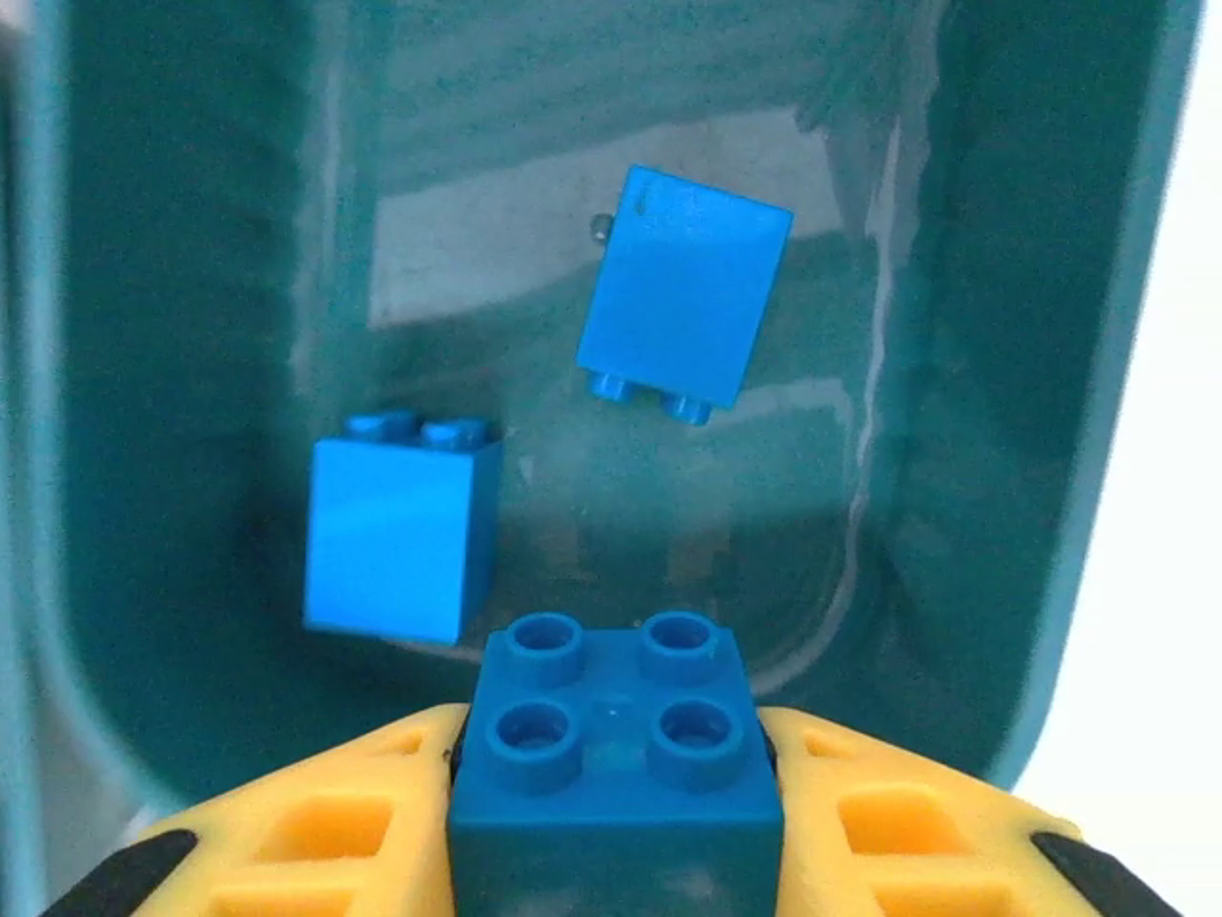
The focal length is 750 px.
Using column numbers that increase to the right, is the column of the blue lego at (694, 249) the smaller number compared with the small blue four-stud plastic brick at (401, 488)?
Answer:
No
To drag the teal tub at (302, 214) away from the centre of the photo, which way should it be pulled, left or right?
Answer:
Left
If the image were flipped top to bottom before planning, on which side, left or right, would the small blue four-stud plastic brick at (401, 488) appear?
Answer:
Left
